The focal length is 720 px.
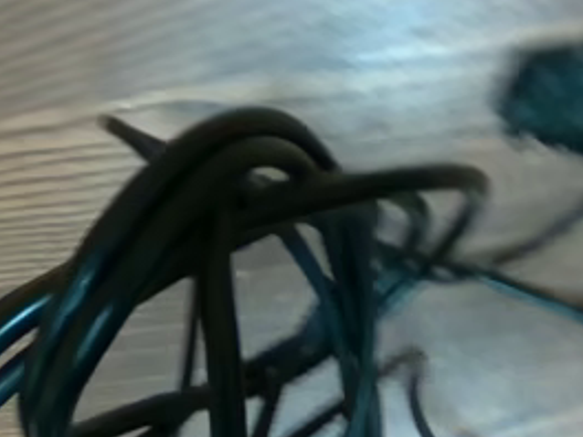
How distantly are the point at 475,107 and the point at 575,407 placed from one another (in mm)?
138

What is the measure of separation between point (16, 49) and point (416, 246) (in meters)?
0.191

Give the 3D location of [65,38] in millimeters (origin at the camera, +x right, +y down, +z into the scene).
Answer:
(-97, -77, 304)

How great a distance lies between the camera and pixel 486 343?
1.041 feet

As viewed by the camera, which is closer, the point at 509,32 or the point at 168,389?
the point at 509,32

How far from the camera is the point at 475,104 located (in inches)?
12.01

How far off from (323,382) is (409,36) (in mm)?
154

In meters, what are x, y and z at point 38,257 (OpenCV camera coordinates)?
(-0.114, 0.017, 0.316)

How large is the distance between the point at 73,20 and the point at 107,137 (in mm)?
51

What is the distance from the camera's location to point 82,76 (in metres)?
0.306

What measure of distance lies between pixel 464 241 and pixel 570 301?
52mm

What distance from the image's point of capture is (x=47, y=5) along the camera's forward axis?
0.993 ft

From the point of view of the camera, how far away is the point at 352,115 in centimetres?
30.6

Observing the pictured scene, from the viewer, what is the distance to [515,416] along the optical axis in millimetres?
321

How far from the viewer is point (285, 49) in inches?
11.95

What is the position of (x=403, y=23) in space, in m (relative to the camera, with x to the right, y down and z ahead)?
(0.045, -0.080, 0.302)

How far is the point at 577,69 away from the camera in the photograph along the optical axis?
3.84 inches

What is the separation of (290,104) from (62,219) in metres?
0.112

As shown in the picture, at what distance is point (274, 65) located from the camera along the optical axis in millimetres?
304
